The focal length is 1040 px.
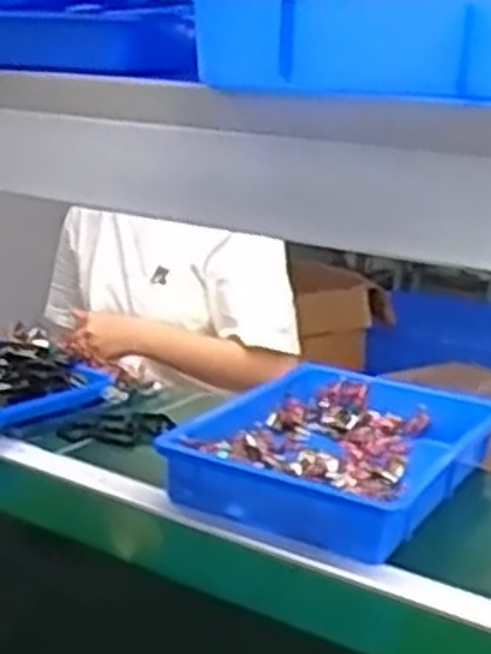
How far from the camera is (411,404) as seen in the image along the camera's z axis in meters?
1.184

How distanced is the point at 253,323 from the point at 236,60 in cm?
101.8

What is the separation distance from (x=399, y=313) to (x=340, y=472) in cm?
187.0

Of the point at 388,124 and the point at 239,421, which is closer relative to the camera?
the point at 388,124

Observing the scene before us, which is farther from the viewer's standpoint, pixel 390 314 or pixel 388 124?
pixel 390 314

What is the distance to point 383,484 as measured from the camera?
1023 mm

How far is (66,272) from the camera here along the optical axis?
1583 millimetres

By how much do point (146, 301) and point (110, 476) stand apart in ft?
1.555

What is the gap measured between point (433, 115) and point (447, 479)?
0.658m

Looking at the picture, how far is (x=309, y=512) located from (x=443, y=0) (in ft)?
2.077

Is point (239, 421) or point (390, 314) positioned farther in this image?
point (390, 314)

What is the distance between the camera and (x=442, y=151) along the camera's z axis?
1.328ft

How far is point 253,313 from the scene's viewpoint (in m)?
1.404

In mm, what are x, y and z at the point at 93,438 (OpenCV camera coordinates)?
(-166, 122, 1118)

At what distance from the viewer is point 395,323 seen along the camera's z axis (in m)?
2.865

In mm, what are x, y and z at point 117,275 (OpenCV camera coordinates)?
(-190, -76, 1525)

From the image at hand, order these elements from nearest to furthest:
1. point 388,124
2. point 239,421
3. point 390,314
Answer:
point 388,124, point 239,421, point 390,314

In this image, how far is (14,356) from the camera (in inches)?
47.05

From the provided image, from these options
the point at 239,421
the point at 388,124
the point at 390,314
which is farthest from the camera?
the point at 390,314

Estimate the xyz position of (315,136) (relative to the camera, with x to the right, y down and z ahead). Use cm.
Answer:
(2.6, -7.5, 42.0)

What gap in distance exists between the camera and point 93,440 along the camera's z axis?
3.666 ft

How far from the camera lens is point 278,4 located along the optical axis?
36.3cm

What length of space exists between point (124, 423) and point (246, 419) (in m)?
0.149
